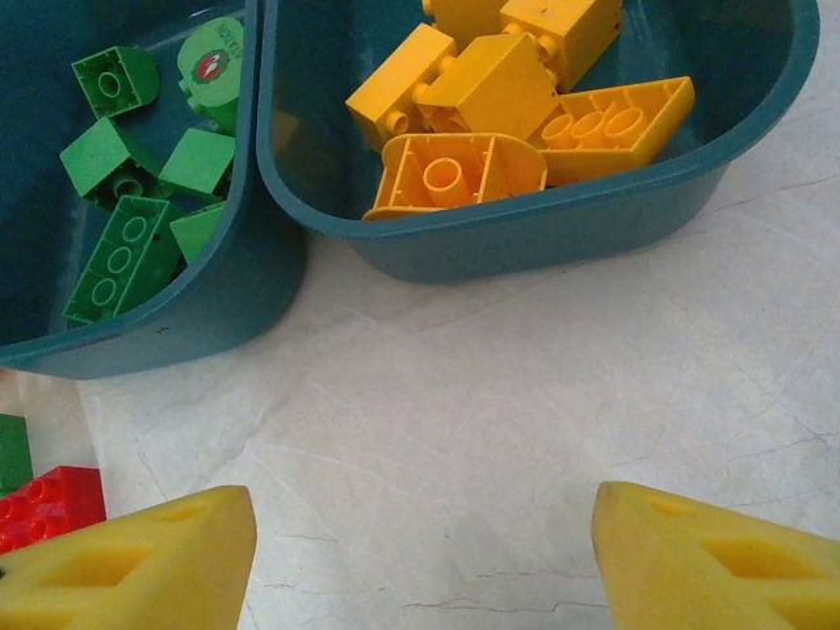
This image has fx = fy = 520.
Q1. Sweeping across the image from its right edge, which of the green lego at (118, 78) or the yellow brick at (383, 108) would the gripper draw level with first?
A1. the yellow brick

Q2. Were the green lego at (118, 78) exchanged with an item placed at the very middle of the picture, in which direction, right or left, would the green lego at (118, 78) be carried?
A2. right

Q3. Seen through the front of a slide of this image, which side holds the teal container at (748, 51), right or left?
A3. right

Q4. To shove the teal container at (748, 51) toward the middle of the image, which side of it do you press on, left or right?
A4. right

